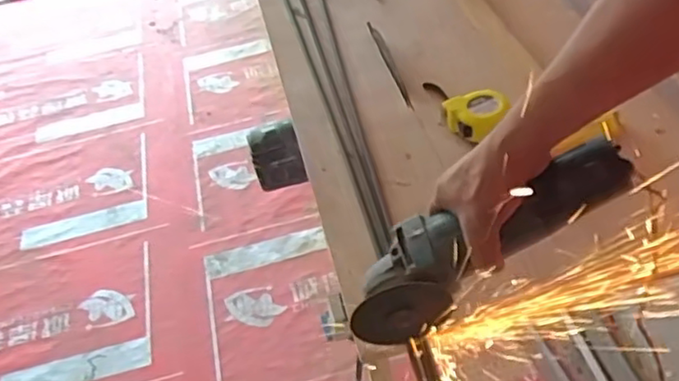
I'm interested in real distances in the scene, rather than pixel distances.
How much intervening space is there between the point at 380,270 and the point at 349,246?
10.6cm

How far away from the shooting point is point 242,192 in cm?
197.9

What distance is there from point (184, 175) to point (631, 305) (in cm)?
158.8

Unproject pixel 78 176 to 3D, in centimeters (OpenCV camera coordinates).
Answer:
(-82.4, -4.5, 206.4)

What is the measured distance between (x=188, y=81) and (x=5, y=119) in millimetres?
633

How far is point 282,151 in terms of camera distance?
38.04 inches

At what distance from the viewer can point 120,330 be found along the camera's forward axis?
1634 mm

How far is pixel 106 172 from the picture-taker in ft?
6.727

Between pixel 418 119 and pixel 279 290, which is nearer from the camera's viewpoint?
pixel 418 119

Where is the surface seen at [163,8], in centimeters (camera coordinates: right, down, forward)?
(-73.5, -76.3, 273.8)

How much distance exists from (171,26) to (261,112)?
2.316 feet

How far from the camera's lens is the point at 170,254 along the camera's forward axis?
5.880 ft

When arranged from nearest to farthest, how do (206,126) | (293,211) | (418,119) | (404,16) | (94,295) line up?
(418,119) → (404,16) → (94,295) → (293,211) → (206,126)

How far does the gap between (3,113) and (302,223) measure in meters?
1.184

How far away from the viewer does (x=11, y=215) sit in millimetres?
1932

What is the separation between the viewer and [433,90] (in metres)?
0.889

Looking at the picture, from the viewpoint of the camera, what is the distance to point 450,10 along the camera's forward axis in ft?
3.339

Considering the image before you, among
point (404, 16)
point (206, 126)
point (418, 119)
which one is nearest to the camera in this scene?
point (418, 119)

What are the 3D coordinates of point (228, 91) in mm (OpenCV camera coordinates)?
(-401, -359, 2367)

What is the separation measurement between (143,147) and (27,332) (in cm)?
68.6

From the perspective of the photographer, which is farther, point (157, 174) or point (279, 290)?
point (157, 174)

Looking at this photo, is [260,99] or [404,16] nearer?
[404,16]

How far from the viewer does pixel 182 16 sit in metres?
2.708
